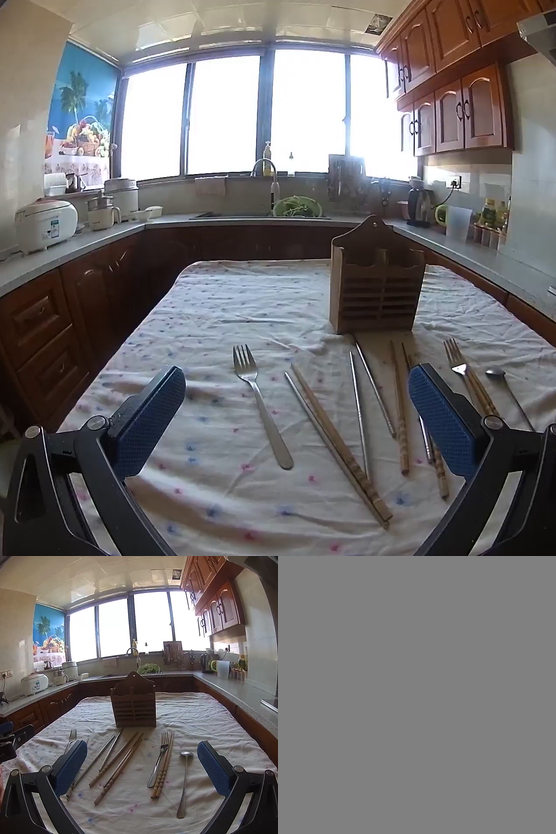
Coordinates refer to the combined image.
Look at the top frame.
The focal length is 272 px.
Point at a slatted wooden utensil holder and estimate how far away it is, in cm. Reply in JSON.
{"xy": [376, 287], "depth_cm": 40.9}
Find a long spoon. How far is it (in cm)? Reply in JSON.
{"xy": [495, 375], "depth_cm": 30.0}
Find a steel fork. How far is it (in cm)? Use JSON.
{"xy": [259, 399], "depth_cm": 28.8}
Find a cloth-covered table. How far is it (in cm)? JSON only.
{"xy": [229, 306], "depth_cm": 51.7}
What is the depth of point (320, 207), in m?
1.67
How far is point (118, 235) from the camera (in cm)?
112.6
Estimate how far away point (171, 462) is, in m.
0.19
